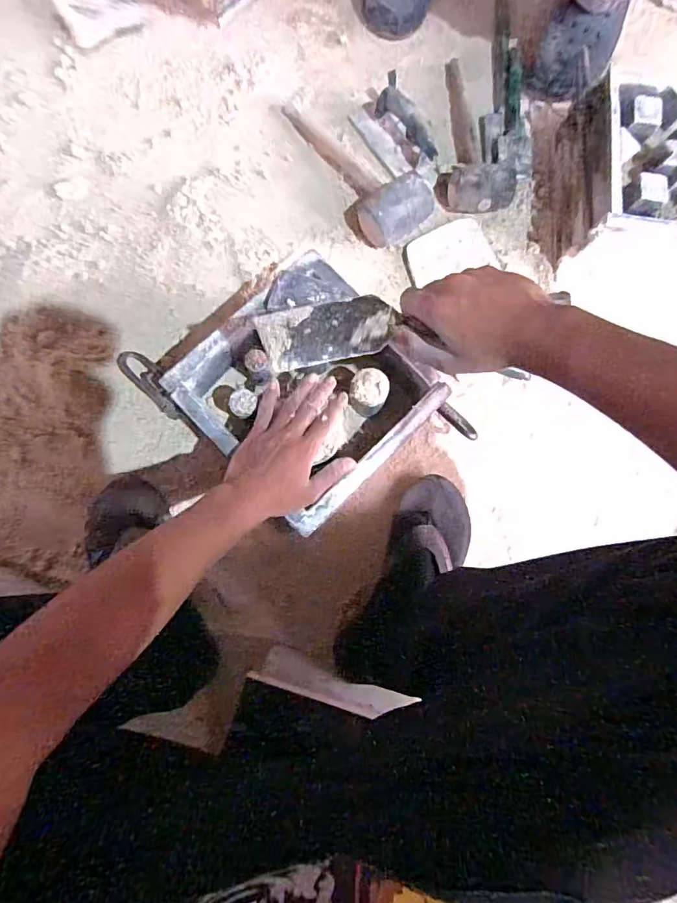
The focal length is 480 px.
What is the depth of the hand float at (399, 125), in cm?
71.7
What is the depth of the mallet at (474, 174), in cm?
70.9
